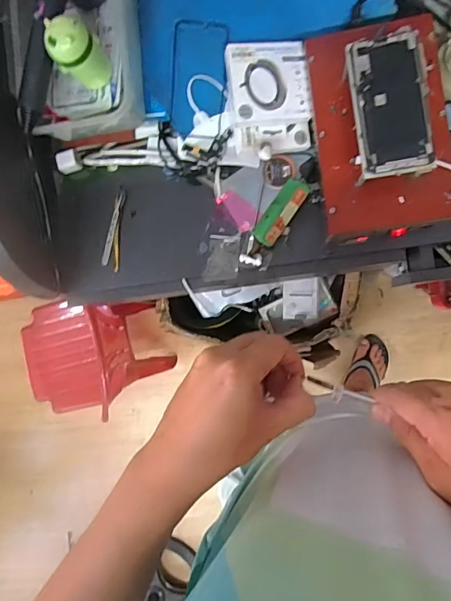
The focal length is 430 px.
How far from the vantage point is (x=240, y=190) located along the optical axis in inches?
25.37

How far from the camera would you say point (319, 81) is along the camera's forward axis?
55.1 centimetres

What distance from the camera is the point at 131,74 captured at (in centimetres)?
58.1

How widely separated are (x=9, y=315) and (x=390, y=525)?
1505 mm

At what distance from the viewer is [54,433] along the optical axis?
59.38 inches

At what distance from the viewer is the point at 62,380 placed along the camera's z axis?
1.199 meters

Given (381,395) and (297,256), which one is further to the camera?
(297,256)

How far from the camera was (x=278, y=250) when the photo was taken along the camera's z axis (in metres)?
0.633

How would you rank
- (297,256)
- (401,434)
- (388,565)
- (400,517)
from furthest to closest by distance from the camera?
(297,256) → (401,434) → (400,517) → (388,565)

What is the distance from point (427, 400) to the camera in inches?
11.08

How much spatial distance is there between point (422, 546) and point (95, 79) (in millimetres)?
610

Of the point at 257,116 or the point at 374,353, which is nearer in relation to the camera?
the point at 257,116

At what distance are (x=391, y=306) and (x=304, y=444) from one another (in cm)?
107.9

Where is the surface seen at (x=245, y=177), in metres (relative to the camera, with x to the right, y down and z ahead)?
(0.029, -0.185, 0.641)

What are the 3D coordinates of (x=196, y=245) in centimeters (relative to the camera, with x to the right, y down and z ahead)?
(-4.5, -8.6, 66.6)

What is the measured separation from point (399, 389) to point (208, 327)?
877 millimetres

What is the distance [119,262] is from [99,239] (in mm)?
51

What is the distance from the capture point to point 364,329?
1.397m

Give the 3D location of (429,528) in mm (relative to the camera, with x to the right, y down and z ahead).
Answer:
(117, 131, 246)

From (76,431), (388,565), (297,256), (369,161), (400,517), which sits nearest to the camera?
(388,565)

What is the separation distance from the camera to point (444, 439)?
26.4 centimetres

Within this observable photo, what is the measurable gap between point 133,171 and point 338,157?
11.99 inches

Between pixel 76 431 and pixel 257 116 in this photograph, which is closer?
pixel 257 116
